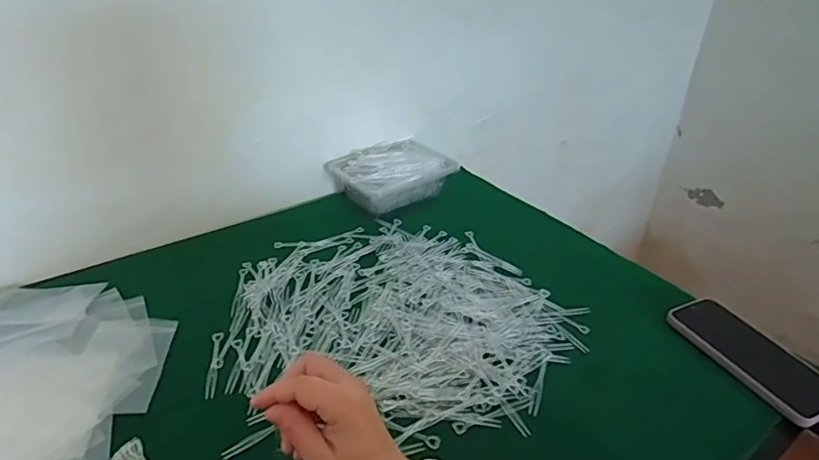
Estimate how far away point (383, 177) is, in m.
0.819
